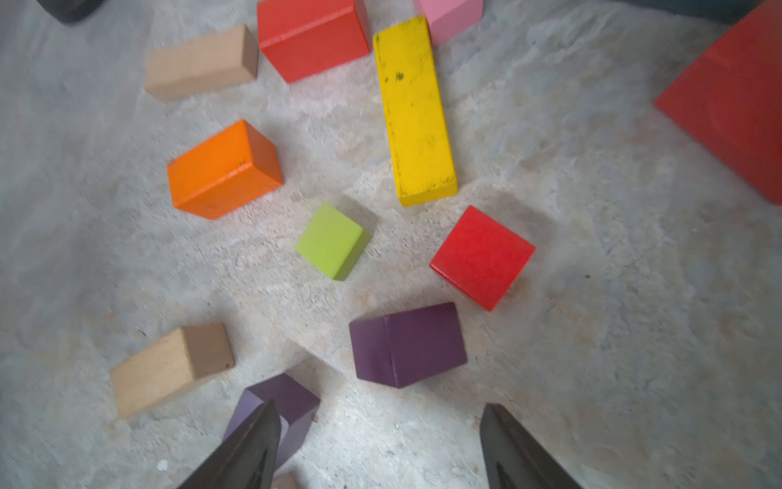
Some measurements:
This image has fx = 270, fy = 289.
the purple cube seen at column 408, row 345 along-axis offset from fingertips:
3.1 centimetres.
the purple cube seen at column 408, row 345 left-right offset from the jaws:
Right: 1.2 centimetres.
